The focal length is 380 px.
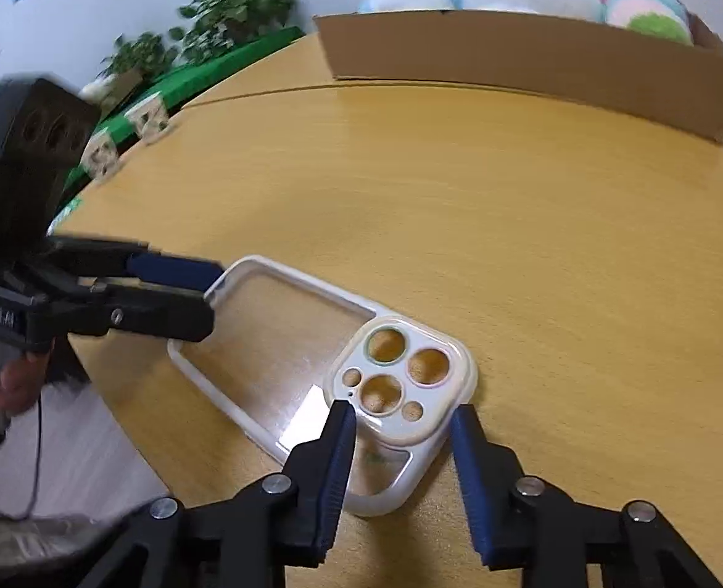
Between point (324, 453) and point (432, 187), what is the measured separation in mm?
191

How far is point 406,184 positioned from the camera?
0.812 ft

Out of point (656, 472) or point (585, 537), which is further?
point (656, 472)

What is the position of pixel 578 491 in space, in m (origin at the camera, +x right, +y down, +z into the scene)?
(0.076, 0.070, 0.106)

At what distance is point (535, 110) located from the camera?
28.3cm

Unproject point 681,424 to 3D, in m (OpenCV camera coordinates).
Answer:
(0.126, 0.051, 0.105)

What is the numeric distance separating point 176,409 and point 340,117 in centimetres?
30.5

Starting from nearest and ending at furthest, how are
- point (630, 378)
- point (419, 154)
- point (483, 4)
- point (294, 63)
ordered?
1. point (630, 378)
2. point (419, 154)
3. point (483, 4)
4. point (294, 63)

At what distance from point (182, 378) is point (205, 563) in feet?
0.476

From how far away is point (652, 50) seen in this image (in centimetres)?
18.7

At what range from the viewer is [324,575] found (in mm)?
112

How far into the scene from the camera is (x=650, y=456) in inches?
4.05

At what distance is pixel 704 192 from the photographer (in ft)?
0.580

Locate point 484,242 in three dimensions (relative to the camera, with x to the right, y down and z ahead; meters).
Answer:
(0.065, -0.028, 0.196)

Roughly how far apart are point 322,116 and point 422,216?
22.2cm

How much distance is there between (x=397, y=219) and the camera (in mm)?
226

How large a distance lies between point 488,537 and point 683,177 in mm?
276

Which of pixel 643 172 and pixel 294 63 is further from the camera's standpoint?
pixel 294 63

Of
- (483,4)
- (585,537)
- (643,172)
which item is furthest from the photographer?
(483,4)

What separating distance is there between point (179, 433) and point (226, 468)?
0.125 ft

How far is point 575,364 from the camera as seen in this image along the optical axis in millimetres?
138

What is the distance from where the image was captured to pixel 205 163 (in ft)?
1.268

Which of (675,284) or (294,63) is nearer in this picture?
(675,284)
